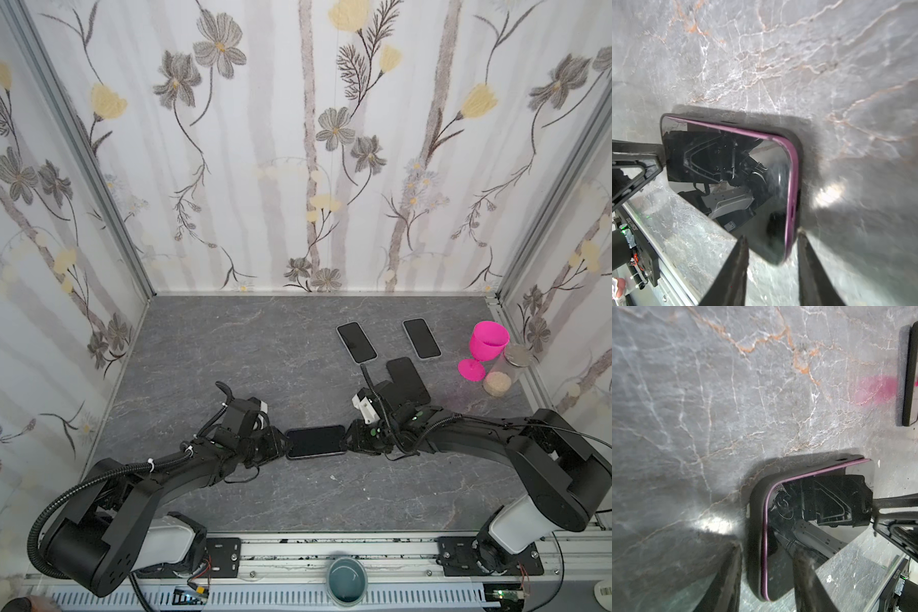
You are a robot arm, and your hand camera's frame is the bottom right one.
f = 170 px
To aim straight at the dark phone case at (754, 518), how far up or down in the end effector's frame should the gripper travel? -> It's 1.5 centimetres up.
The dark phone case at (754, 518), left or right of the fingertips, and how much? -> 0.5 centimetres left.
If we only count the gripper's forward direction, how far is the dark phone case at (754, 518) from the fingertips? -> Approximately 1.2 centimetres.
